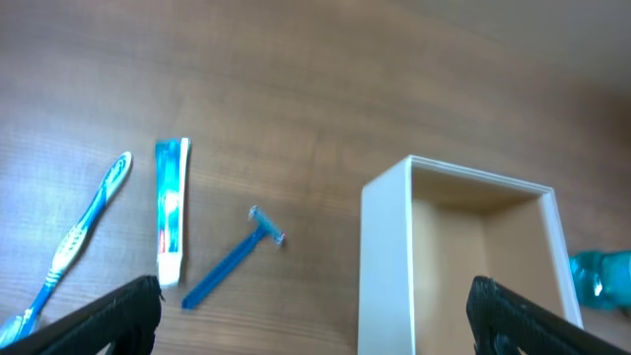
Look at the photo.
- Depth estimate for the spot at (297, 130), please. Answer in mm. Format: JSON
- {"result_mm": 394}
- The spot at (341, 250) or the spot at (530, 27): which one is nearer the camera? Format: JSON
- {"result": "spot at (341, 250)"}
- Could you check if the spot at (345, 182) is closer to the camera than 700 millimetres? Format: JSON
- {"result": true}
